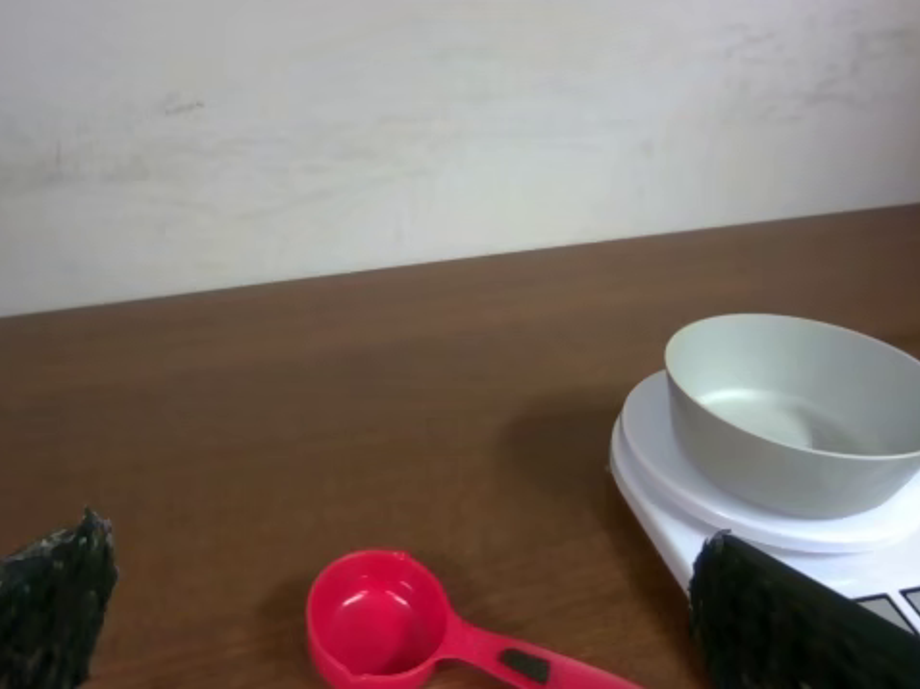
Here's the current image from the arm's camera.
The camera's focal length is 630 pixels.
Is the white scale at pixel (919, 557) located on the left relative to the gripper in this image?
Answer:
no
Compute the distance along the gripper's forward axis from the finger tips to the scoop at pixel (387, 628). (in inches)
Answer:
4.8 in
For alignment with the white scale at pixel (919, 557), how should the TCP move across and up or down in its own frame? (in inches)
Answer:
right: 8.9 in, down: 5.3 in
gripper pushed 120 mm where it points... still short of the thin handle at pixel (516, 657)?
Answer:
no
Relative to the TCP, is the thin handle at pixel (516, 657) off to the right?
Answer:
yes
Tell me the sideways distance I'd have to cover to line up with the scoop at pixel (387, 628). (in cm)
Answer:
left: 1.0 cm
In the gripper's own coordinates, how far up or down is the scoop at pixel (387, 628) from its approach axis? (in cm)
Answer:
down: 16.3 cm
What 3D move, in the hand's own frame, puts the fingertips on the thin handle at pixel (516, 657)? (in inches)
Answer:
right: 1.7 in, down: 5.9 in, forward: 3.8 in
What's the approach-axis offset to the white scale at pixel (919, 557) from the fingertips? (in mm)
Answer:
135 mm
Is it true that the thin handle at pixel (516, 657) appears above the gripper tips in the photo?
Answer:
no
